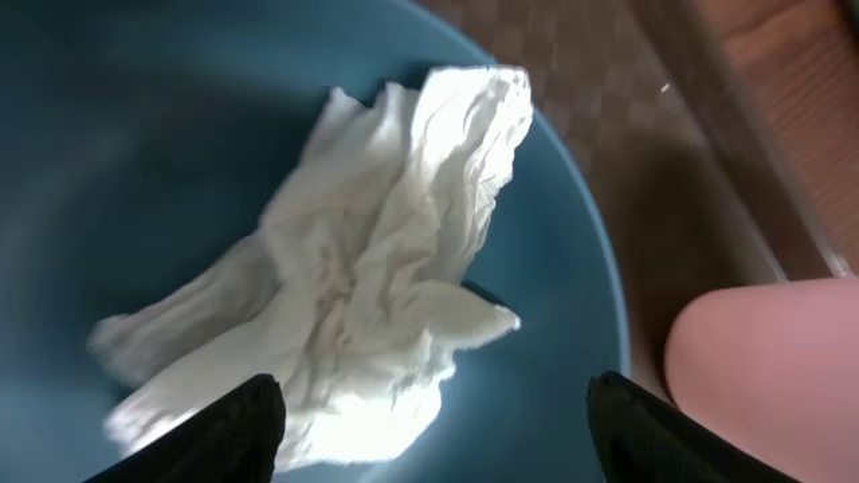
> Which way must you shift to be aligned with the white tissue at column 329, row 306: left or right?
left
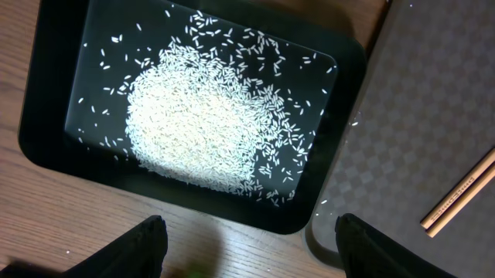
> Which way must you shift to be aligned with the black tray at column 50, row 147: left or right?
left
